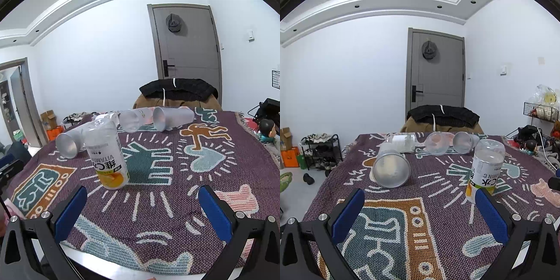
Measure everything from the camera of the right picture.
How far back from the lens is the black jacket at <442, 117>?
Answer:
Roughly 88.5cm from the viewpoint.
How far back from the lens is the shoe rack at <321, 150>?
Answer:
Roughly 152.7cm from the viewpoint.
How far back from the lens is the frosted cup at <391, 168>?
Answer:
Roughly 29.0cm from the viewpoint.
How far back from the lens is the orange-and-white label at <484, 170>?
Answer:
Roughly 21.3cm from the viewpoint.
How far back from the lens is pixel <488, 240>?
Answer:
Roughly 15.0cm from the viewpoint.
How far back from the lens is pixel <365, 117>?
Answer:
Roughly 174.2cm from the viewpoint.
